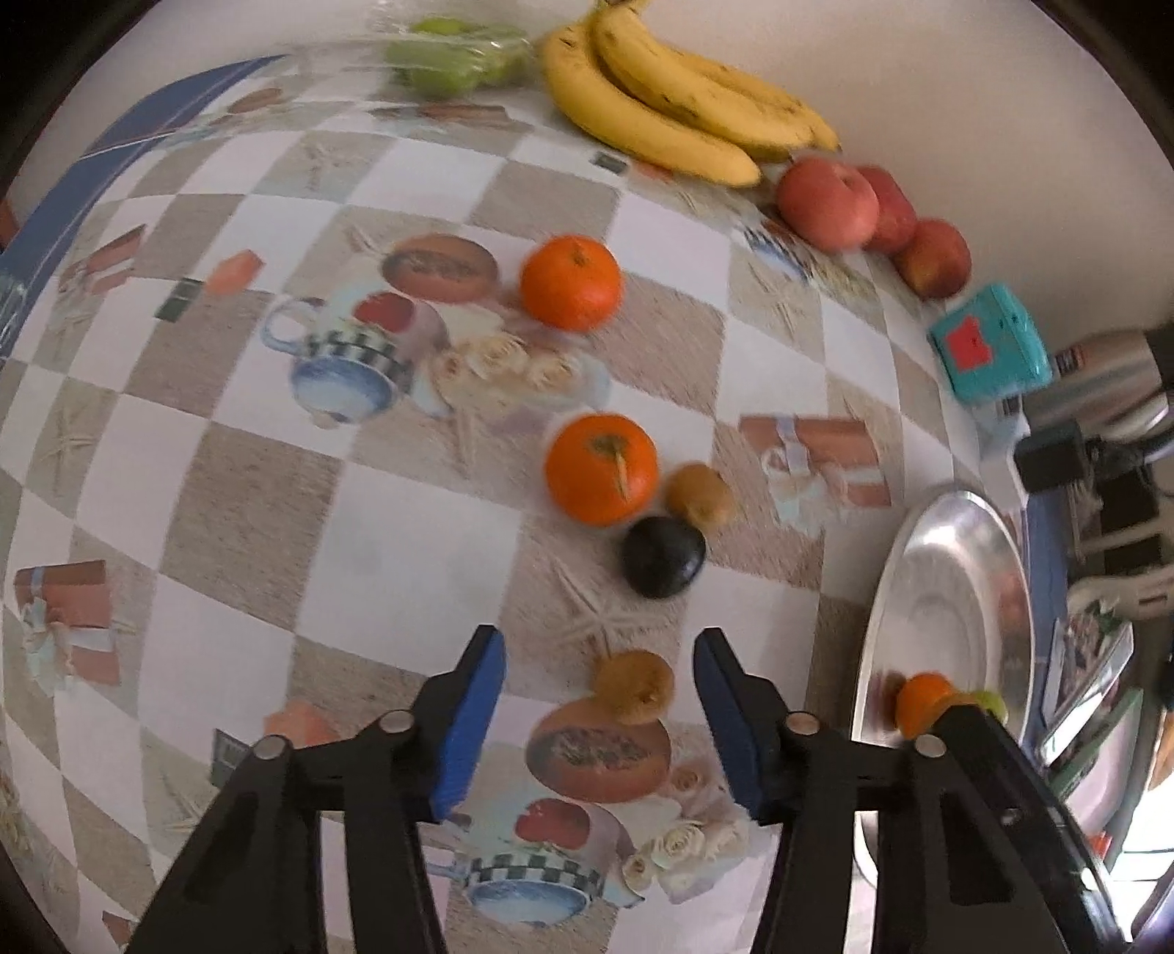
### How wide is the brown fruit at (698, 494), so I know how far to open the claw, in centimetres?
Around 2.6 centimetres, I'd say.

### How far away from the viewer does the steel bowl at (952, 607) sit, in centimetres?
The depth is 21.1 centimetres.

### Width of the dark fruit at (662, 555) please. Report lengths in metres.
That'd be about 0.027 metres.

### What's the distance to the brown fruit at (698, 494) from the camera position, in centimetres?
That's 15.0 centimetres.

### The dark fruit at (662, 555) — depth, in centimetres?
Approximately 14.1 centimetres.

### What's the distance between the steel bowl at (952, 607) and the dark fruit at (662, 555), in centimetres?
Roughly 21.7 centimetres.

